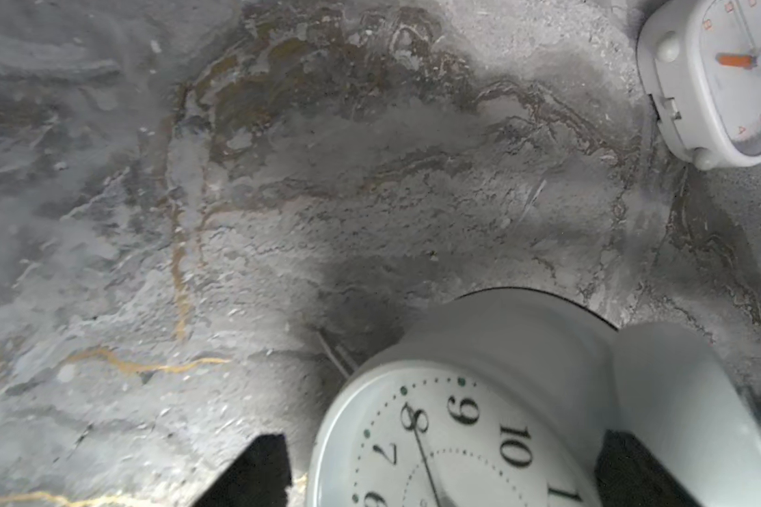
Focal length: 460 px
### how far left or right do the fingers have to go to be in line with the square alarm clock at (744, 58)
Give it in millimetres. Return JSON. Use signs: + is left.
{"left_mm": -156}

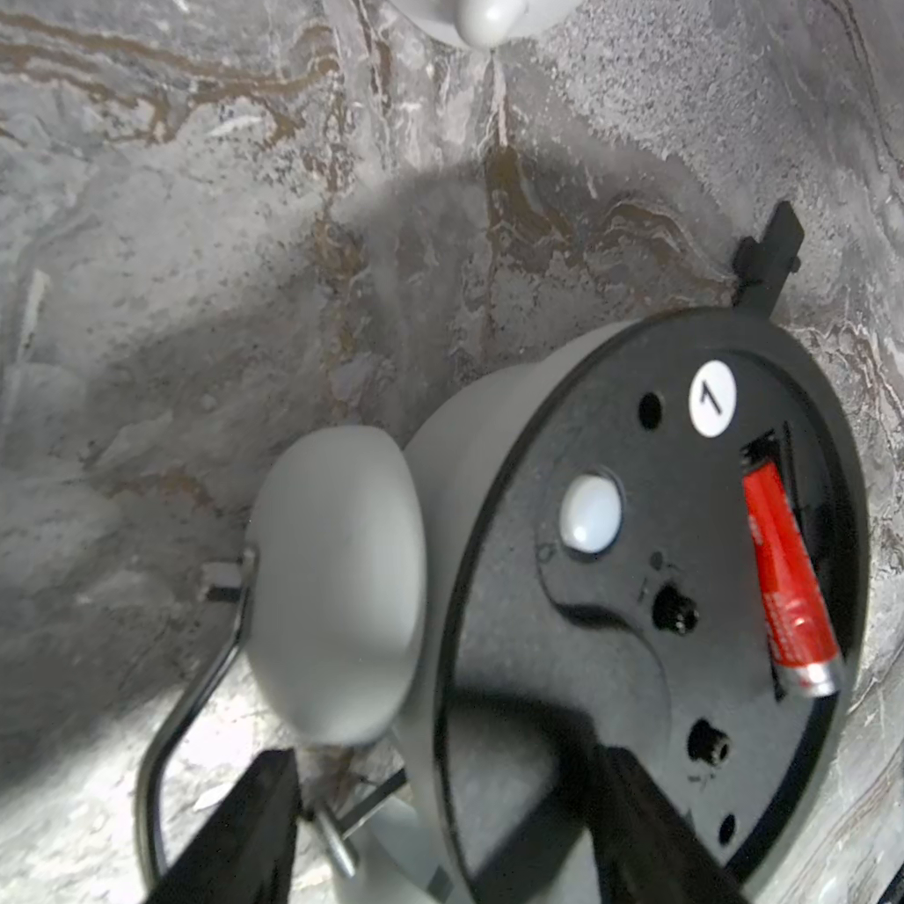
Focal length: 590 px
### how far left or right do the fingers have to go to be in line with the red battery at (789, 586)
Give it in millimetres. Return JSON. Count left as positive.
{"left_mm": -67}

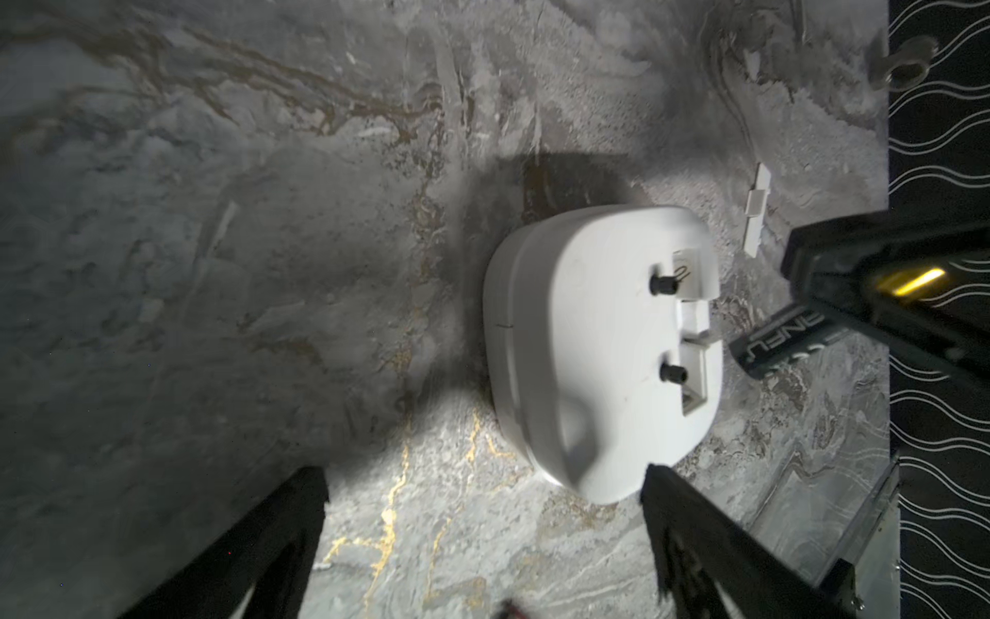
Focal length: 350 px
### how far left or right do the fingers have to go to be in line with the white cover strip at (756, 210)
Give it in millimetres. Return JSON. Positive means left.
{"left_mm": -173}

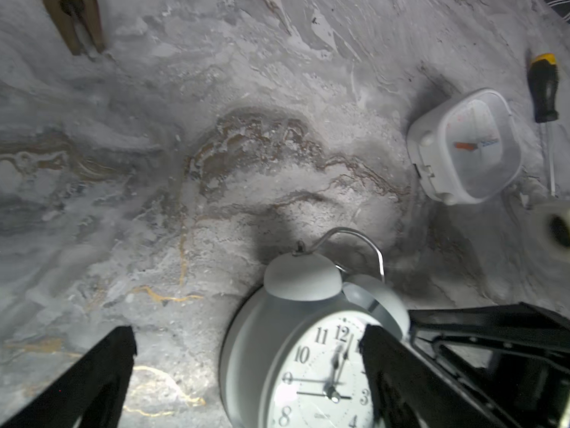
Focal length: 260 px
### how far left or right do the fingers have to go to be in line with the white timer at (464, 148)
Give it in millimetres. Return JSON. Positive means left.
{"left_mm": -202}

